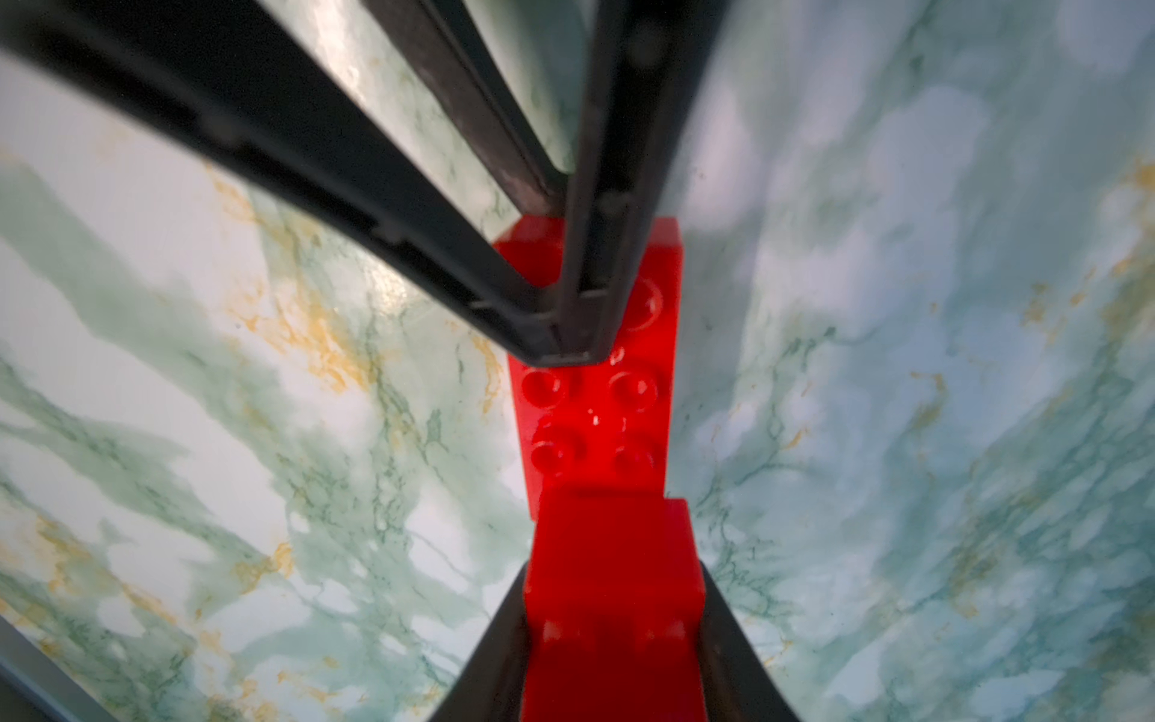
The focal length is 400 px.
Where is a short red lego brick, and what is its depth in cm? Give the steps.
Position in the image: (615, 588)
Opposite edges: (525, 605), (703, 605)
Apparent span = 703 - 525 = 178 px
Actual span ≈ 3.1 cm
Depth = focal length * actual span / apparent span = 400 * 3.1 / 178 = 7.0 cm
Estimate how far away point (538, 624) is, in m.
0.07
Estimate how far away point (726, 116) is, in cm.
9.2
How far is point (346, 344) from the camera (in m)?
0.12
